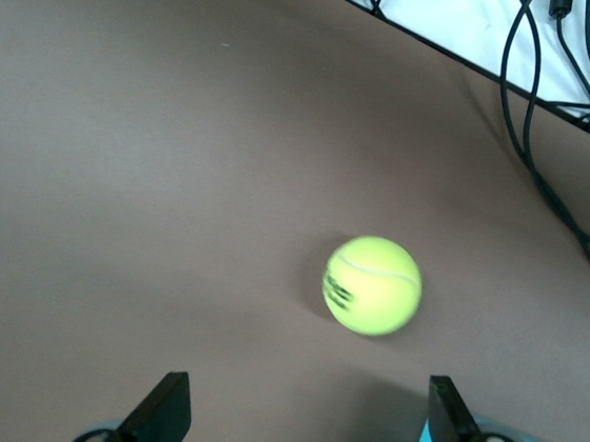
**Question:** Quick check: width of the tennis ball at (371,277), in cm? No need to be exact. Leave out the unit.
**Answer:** 6

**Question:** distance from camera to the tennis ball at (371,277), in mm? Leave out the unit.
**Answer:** 255

